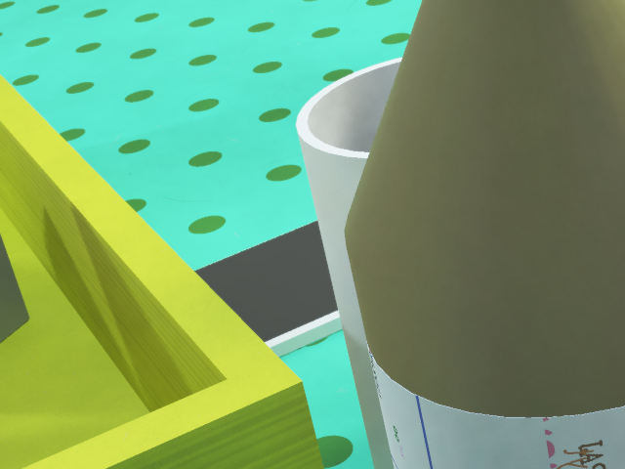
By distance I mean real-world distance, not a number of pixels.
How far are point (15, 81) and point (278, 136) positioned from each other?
0.229 meters

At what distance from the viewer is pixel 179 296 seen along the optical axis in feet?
1.208

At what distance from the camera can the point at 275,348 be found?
0.469 meters

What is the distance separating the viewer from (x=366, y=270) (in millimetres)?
220

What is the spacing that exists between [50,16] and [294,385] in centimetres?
65.1

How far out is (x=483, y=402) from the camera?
0.697 ft

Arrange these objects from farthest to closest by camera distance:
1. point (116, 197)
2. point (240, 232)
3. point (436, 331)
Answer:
1. point (240, 232)
2. point (116, 197)
3. point (436, 331)

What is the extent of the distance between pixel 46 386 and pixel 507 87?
317 millimetres

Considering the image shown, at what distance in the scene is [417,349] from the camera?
21.6 centimetres

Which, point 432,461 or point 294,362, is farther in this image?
point 294,362

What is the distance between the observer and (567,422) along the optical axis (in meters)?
0.210

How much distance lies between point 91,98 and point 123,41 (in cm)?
9.1

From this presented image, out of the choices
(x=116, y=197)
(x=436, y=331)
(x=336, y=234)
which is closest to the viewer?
(x=436, y=331)

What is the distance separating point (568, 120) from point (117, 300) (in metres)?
0.253

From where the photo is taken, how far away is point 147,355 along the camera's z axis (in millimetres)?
416

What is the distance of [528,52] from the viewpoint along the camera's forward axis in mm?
200

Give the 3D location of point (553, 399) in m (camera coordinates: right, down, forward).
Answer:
(0.037, 0.025, 0.208)

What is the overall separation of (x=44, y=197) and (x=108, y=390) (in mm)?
75

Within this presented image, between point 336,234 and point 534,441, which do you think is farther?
point 336,234

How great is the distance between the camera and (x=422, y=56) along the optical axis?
0.211 metres

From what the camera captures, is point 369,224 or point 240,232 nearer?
point 369,224

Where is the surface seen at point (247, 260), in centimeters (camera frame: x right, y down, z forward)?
(-2.5, 1.0, 52.5)

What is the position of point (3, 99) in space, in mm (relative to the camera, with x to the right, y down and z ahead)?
(-124, -54, 546)
